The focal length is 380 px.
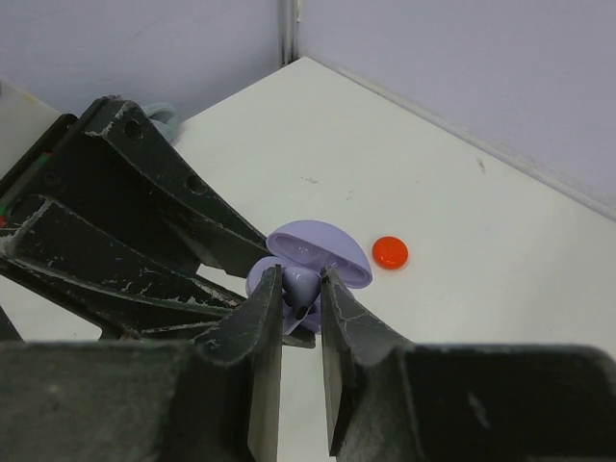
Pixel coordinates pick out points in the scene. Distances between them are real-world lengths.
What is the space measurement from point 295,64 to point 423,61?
282 millimetres

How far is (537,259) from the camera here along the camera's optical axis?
52.8 cm

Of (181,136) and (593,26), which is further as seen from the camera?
(181,136)

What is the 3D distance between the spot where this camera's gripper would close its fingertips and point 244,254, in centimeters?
3.8

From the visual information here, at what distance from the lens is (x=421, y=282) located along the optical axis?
1.642 ft

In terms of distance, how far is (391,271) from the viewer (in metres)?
0.509

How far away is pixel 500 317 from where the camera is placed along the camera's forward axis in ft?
1.556

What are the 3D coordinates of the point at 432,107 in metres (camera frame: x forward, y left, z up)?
(0.687, -0.229, 0.230)

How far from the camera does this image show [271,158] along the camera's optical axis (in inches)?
24.78

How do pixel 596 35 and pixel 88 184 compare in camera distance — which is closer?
pixel 88 184

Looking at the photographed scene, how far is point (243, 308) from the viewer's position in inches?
3.91

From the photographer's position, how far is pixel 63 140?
0.132m

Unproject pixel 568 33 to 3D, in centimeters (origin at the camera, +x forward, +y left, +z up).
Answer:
(48.1, -33.7, 25.7)

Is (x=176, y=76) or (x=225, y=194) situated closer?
(x=225, y=194)

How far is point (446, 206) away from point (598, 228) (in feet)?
0.752

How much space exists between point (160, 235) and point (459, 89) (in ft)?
1.998

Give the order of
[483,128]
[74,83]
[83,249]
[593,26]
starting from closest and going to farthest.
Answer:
1. [83,249]
2. [593,26]
3. [74,83]
4. [483,128]

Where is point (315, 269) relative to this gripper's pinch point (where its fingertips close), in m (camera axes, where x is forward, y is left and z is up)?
(0.008, -0.005, 0.001)

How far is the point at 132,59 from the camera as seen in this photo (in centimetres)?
59.7

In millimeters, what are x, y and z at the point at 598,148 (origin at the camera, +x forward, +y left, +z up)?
(537, -420, 121)

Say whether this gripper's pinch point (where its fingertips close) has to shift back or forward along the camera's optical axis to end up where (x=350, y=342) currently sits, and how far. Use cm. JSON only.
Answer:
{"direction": "back", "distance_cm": 7.4}

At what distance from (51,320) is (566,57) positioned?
745 mm

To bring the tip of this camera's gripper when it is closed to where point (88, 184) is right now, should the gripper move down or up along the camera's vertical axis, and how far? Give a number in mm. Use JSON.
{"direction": "up", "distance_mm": 35}

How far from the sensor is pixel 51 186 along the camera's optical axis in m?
0.129

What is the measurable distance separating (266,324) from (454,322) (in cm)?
43.6

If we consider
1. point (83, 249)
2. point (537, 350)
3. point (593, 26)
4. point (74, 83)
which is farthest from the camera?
point (74, 83)

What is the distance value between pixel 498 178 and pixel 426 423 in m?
0.670
